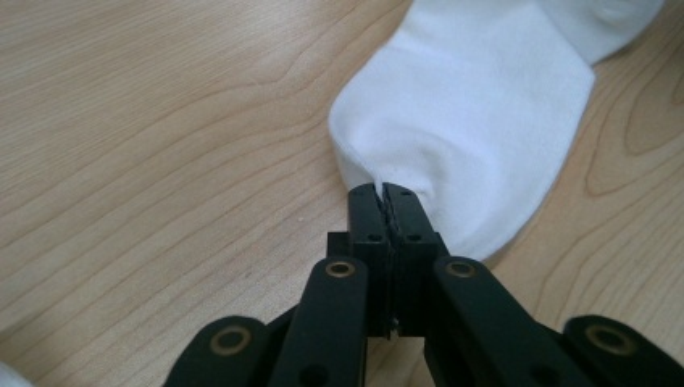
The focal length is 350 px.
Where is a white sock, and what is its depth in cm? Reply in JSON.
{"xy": [458, 107], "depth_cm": 12.3}
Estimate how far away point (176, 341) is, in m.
0.100
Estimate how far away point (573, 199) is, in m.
0.124
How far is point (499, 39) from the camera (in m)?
0.140
